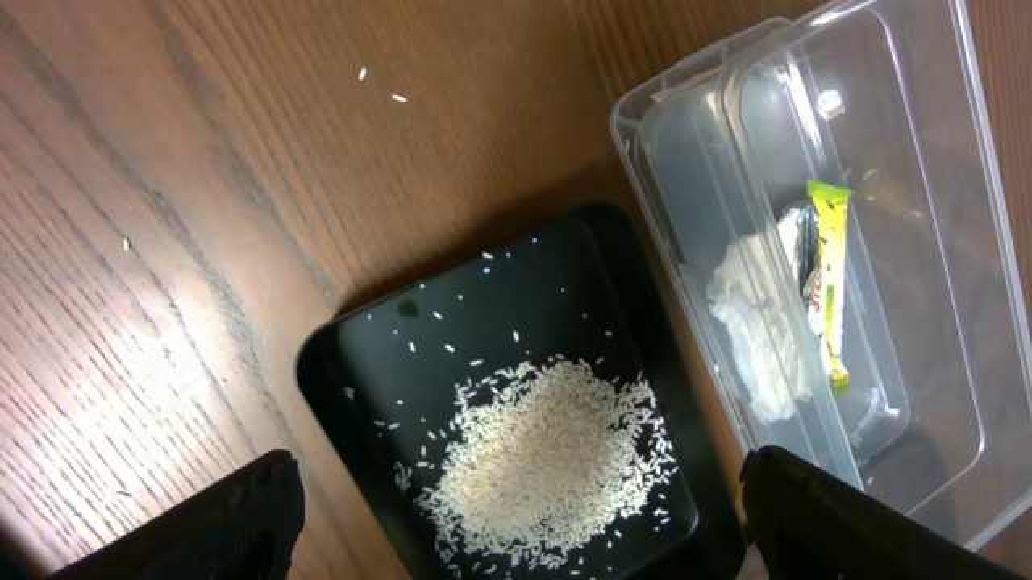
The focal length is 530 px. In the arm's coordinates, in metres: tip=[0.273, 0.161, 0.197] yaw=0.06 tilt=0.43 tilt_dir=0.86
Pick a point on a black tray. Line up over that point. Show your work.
Black tray: at (568, 273)
Where the gripper would land: (404, 295)
Offset right in the picture: about 0.098 m
Offset up in the picture: about 0.010 m
Picture right, in the arm's axes = (cos(yaw), sin(yaw)) = (cos(0.06), sin(0.06)) = (0.998, 0.060)
Picture up, in the arm's axes = (-sin(yaw), cos(yaw)) = (-0.060, 0.998)
Move = offset right * picture right + offset up * picture up = 0.098 * (0.998, 0.060) + 0.010 * (-0.060, 0.998) = (0.097, 0.016) m
Target = tip + move = (0.273, 0.161) + (0.097, 0.016) = (0.370, 0.177) m
Length of the move = sqrt(0.097^2 + 0.016^2) = 0.098 m
Lined up to begin with (within 0.02 m)? 0.098 >= 0.02, so no
